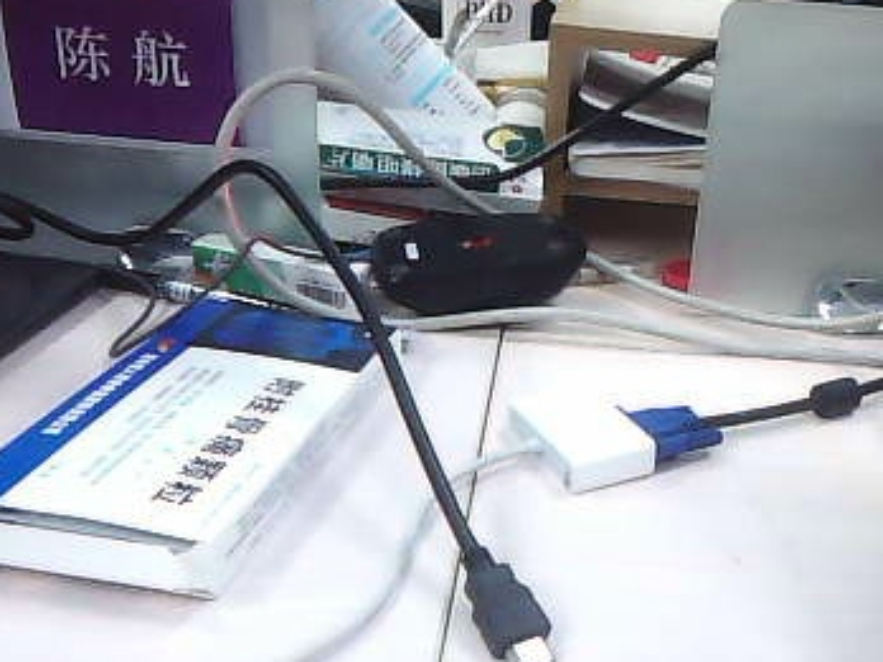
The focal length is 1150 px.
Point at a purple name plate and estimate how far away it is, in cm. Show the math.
Location: (140, 54)
Endpoints: (5, 45), (235, 63)
Span in pixels = √((235 − 5)² + (63 − 45)²) = 231 px
Real span ≈ 10.9 cm
Distance from the camera = focal length × real span / span in pixels = 1150 × 10.9 / 231 = 54.3 cm
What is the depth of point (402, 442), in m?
0.46
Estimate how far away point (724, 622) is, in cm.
37.4
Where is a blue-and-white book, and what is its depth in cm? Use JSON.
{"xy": [166, 437], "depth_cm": 40.0}
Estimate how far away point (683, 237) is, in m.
0.68
